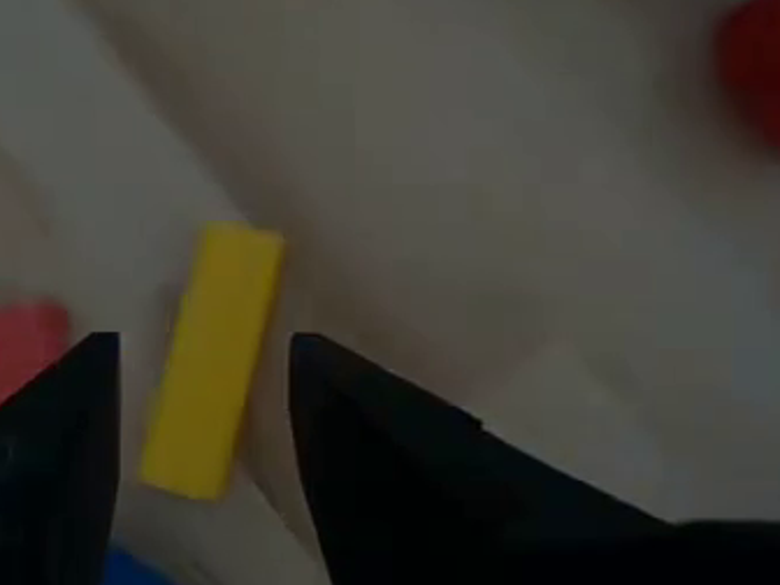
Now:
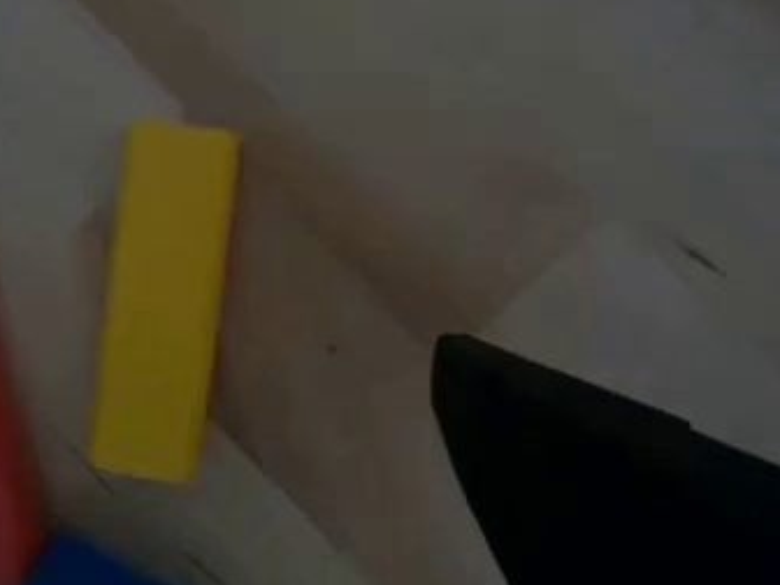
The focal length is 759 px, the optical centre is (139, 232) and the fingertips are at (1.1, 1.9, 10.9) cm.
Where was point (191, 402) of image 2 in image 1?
[223, 440]
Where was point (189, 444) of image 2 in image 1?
[219, 472]
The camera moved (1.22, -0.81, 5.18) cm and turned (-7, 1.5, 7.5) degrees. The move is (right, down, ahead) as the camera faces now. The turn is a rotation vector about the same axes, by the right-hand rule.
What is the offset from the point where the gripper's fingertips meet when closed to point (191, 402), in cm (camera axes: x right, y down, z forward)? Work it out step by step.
Same point in image 1: (223, 440)
Lens distortion: small
With the camera's turn undone = (223, 440) rotated by (7, -1.5, -7.5) degrees = (221, 332)
Shift in y = 332 - 402 = -70 px
Pixels from centre = 332 - 232 = 100 px
Depth = (focal length * move down - pixels from centre * move ahead) / shift = (759 * (-0.81) - 100 * 5.18) / (-70) = (-614.79 - 518) / (-70) = -1132.79 / (-70) = 16.2 cm
Right of the camera = (x - centre x) * depth / focal length = (191 - 139) * 16.2 / 759 = 1.1 cm
Down from the camera = (y - centre y) * depth / focal length = (402 - 232) * 16.2 / 759 = 3.6 cm
From the fingertips = (right, down, depth) - fingertips = (1.1, 3.6, 16.2) - (1.1, 1.9, 10.9) = (0.0, 1.7, 5.3) cm
Between the fingers? no
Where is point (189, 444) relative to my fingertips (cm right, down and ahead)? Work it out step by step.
Same point in image 1: (219, 472)
Lens distortion: small
With the camera's turn undone = (219, 472) rotated by (7, -1.5, -7.5) degrees = (221, 362)
Shift in y = 362 - 444 = -82 px
Pixels from centre = 362 - 232 = 130 px
Depth = (focal length * move down - pixels from centre * move ahead) / shift = (759 * (-0.81) - 130 * 5.18) / (-82) = (-614.79 - 673.4) / (-82) = -1288.19 / (-82) = 15.7 cm
Right of the camera = (x - centre x) * depth / focal length = (189 - 139) * 15.7 / 759 = 1.0 cm
Down from the camera = (y - centre y) * depth / focal length = (444 - 232) * 15.7 / 759 = 4.4 cm
From the fingertips = (right, down, depth) - fingertips = (1.0, 4.4, 15.7) - (1.1, 1.9, 10.9) = (-0.1, 2.5, 4.8) cm
Between the fingers? no
